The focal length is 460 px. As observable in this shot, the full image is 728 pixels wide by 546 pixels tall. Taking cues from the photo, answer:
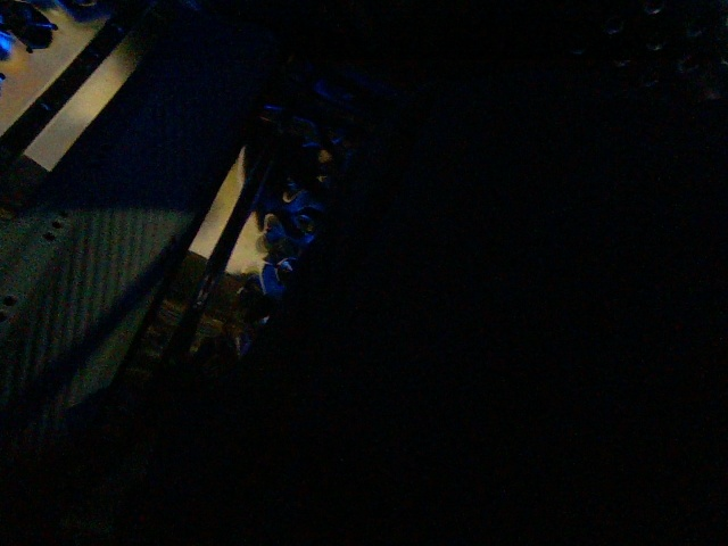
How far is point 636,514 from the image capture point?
7.4cm
